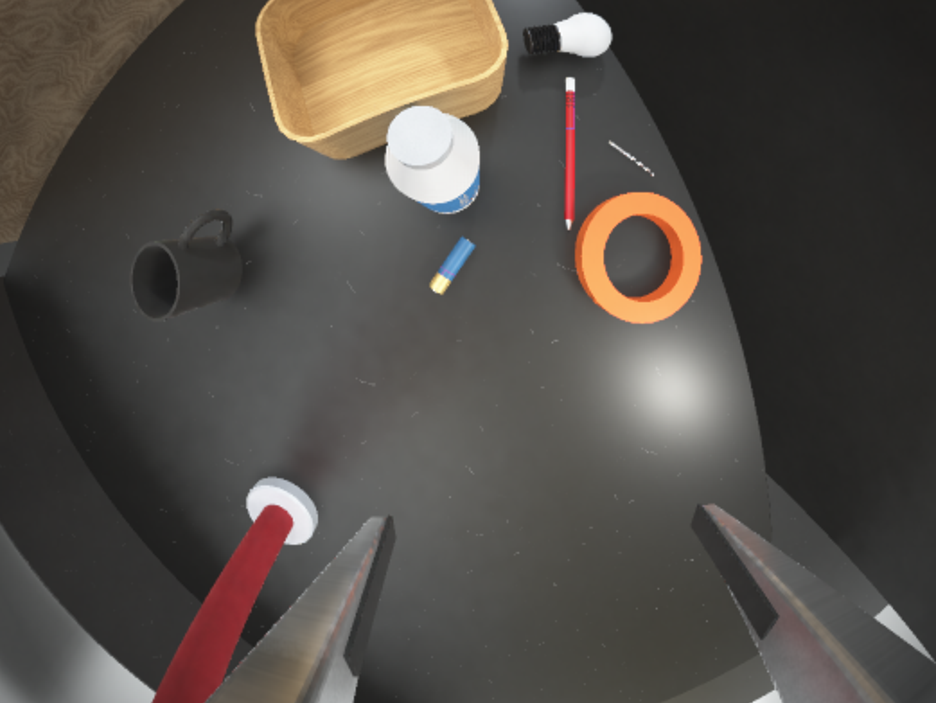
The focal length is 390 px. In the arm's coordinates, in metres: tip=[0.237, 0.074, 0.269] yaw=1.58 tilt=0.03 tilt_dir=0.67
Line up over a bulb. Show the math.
Bulb: at (570, 36)
Spot straight below the gripper: (499, 311)
Error right in the picture ≈ 0.053 m
Error up in the picture ≈ 0.242 m
Picture right, in the arm's axes = (cos(yaw), sin(yaw)) = (cos(1.58), sin(1.58)) = (-0.009, 1.000)
Picture up, in the arm's axes = (-sin(yaw), cos(yaw)) = (-1.000, -0.009)
Move = error right * picture right + error up * picture up = 0.053 * (-0.009, 1.000) + 0.242 * (-1.000, -0.009) = (-0.242, 0.051) m
Goal = tip + move = (0.237, 0.074) + (-0.242, 0.051) = (-0.005, 0.125) m
Length of the move = sqrt((-0.242)^2 + 0.051^2) = 0.247 m
Lined up before the move (within 0.02 m)? 0.247 >= 0.02, so no
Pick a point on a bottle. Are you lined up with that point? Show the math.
Bottle: at (424, 148)
Spot straight below the gripper: (499, 311)
Error right in the picture ≈ -0.043 m
Error up in the picture ≈ 0.105 m
Picture right, in the arm's axes = (cos(yaw), sin(yaw)) = (cos(1.58), sin(1.58)) = (-0.009, 1.000)
Picture up, in the arm's axes = (-sin(yaw), cos(yaw)) = (-1.000, -0.009)
Move = error right * picture right + error up * picture up = -0.043 * (-0.009, 1.000) + 0.105 * (-1.000, -0.009) = (-0.105, -0.044) m
Goal = tip + move = (0.237, 0.074) + (-0.105, -0.044) = (0.132, 0.030) m
Length of the move = sqrt((-0.105)^2 + (-0.044)^2) = 0.114 m
Lined up (within 0.02 m)? 0.114 >= 0.02, so no
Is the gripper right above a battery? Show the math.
Battery: at (451, 265)
Spot straight below the gripper: (499, 311)
Error right in the picture ≈ -0.041 m
Error up in the picture ≈ 0.041 m
Picture right, in the arm's axes = (cos(yaw), sin(yaw)) = (cos(1.58), sin(1.58)) = (-0.009, 1.000)
Picture up, in the arm's axes = (-sin(yaw), cos(yaw)) = (-1.000, -0.009)
Move = error right * picture right + error up * picture up = -0.041 * (-0.009, 1.000) + 0.041 * (-1.000, -0.009) = (-0.041, -0.041) m
Goal = tip + move = (0.237, 0.074) + (-0.041, -0.041) = (0.196, 0.033) m
Length of the move = sqrt((-0.041)^2 + (-0.041)^2) = 0.058 m
Lined up (within 0.02 m)? 0.058 >= 0.02, so no
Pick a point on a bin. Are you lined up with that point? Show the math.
Bin: at (381, 45)
Spot straight below the gripper: (499, 311)
Error right in the picture ≈ -0.107 m
Error up in the picture ≈ 0.249 m
Picture right, in the arm's axes = (cos(yaw), sin(yaw)) = (cos(1.58), sin(1.58)) = (-0.009, 1.000)
Picture up, in the arm's axes = (-sin(yaw), cos(yaw)) = (-1.000, -0.009)
Move = error right * picture right + error up * picture up = -0.107 * (-0.009, 1.000) + 0.249 * (-1.000, -0.009) = (-0.248, -0.109) m
Goal = tip + move = (0.237, 0.074) + (-0.248, -0.109) = (-0.011, -0.035) m
Length of the move = sqrt((-0.248)^2 + (-0.109)^2) = 0.271 m
Lined up (within 0.02 m)? 0.271 >= 0.02, so no
